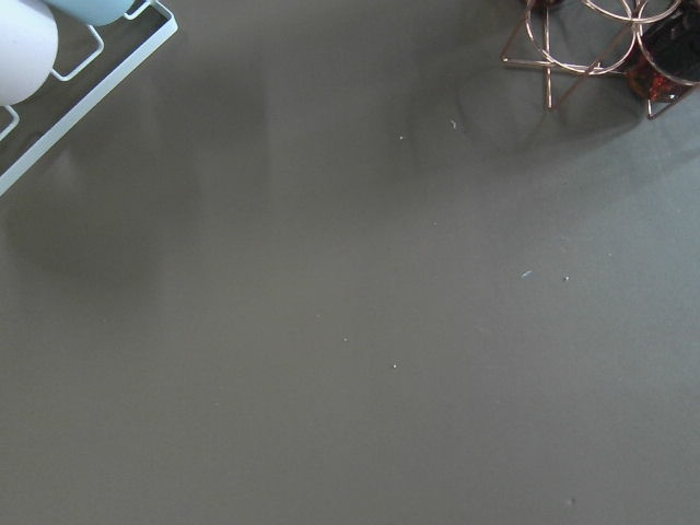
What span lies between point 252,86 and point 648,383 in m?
0.392

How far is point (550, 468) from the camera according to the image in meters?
0.373

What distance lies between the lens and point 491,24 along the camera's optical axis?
44.7 centimetres

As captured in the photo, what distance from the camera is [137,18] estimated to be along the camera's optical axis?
0.419 meters

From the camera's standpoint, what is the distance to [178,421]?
1.185ft

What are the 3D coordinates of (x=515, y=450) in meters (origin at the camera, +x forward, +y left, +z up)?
(0.374, -0.121, -0.136)

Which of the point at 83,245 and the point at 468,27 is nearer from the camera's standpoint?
the point at 83,245

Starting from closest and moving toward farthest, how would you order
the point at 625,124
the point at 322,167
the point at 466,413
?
1. the point at 466,413
2. the point at 322,167
3. the point at 625,124

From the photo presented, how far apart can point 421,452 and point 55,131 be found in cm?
36.7

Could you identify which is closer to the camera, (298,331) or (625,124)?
(298,331)

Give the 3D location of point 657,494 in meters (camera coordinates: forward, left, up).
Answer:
(0.375, -0.228, -0.170)

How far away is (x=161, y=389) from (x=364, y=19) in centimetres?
34.4

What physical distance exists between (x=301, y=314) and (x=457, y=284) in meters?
0.123

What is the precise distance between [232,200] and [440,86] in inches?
7.82

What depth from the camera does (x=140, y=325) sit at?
373mm

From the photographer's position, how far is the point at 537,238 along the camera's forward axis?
409mm

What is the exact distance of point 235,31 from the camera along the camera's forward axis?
0.427 m

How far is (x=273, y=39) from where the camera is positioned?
0.428 m

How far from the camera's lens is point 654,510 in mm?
372

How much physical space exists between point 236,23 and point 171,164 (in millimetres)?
136

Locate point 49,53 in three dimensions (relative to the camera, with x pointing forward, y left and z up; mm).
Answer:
(312, 185, 131)

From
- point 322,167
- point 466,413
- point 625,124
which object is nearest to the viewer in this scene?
point 466,413
